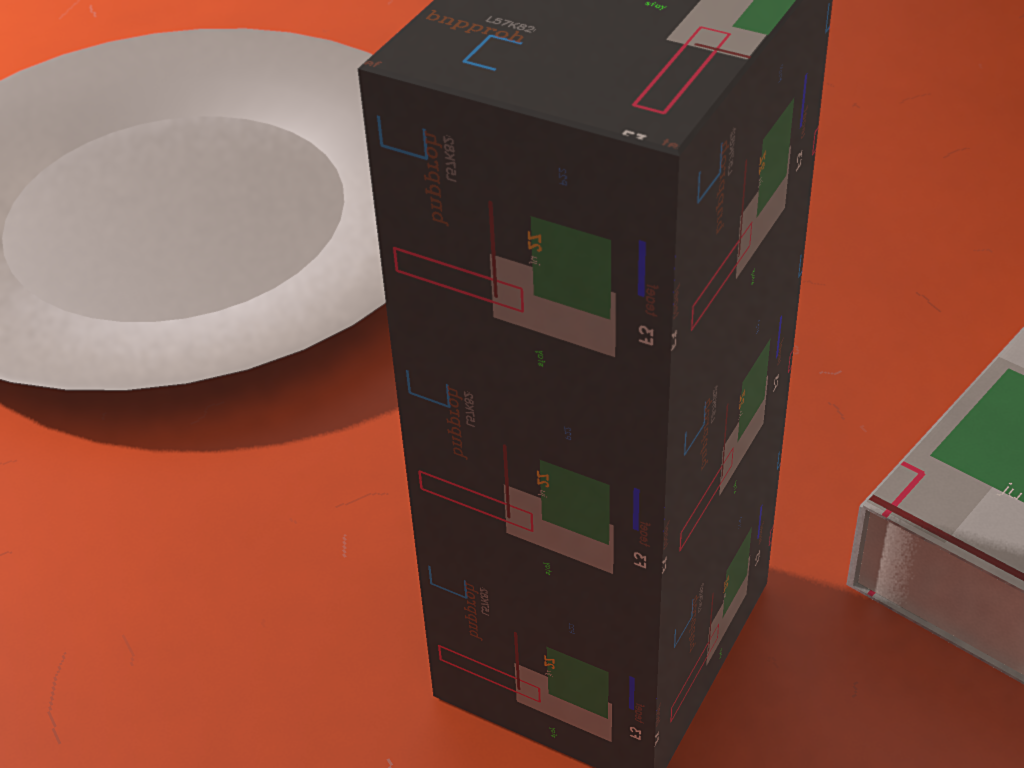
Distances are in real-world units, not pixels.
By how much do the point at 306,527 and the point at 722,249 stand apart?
8.25 inches

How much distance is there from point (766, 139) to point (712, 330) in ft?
0.131

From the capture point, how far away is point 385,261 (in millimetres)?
327

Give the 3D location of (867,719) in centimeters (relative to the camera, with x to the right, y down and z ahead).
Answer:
(9.5, 9.0, 42.2)

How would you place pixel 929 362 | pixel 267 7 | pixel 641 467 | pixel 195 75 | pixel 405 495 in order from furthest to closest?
1. pixel 267 7
2. pixel 195 75
3. pixel 929 362
4. pixel 405 495
5. pixel 641 467

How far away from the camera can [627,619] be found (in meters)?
0.364

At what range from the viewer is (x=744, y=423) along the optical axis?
1.221ft

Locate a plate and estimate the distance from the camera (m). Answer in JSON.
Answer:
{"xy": [182, 208], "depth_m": 0.595}

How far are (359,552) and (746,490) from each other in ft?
0.431

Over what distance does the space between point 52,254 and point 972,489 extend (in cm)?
33.7

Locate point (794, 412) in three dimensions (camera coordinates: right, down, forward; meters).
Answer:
(0.091, 0.009, 0.508)

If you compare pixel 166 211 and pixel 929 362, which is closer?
pixel 929 362

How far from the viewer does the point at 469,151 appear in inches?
11.62

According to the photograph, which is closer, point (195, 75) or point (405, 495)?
point (405, 495)

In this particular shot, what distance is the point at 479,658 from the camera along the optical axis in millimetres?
407

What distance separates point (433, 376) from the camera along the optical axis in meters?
0.343

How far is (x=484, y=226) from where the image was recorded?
1.004 ft

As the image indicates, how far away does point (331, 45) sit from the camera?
65.3 centimetres
